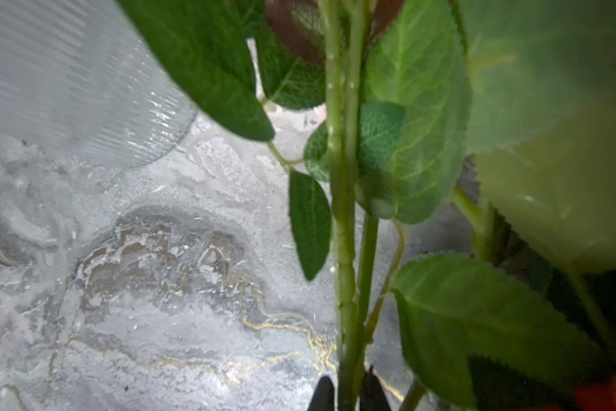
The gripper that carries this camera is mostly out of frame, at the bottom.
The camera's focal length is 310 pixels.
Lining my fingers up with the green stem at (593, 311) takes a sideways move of 2.3 in to the right.
